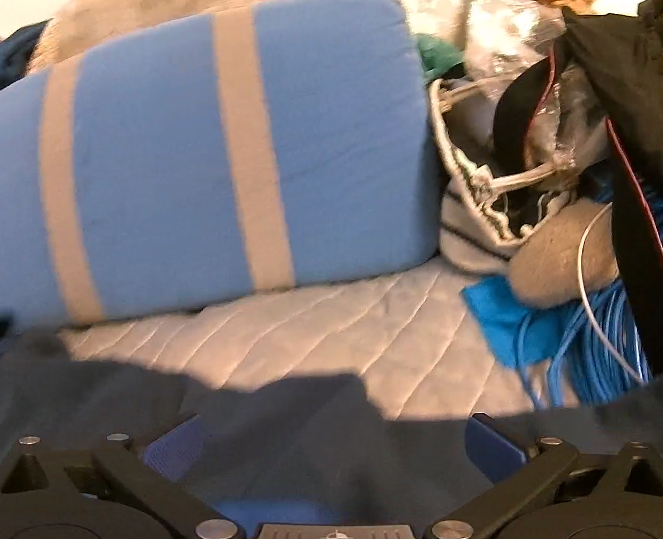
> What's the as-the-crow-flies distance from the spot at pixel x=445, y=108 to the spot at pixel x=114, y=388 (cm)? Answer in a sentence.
From the spot at pixel x=445, y=108 to the spot at pixel x=114, y=388 it is 38.5 cm.
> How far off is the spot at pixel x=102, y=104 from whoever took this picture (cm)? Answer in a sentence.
Along the camera's viewing axis, the spot at pixel x=102, y=104 is 31.4 cm out.
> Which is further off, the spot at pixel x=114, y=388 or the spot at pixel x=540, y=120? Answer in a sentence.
Of the spot at pixel x=114, y=388 and the spot at pixel x=540, y=120, the camera is farther from the spot at pixel x=540, y=120.
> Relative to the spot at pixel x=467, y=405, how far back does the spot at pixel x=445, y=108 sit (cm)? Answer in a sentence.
Depth-wise, the spot at pixel x=445, y=108 exceeds the spot at pixel x=467, y=405 by 13.4 cm.
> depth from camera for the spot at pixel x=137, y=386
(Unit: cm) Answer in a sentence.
The camera sees the spot at pixel x=137, y=386 at a depth of 25.4 cm.
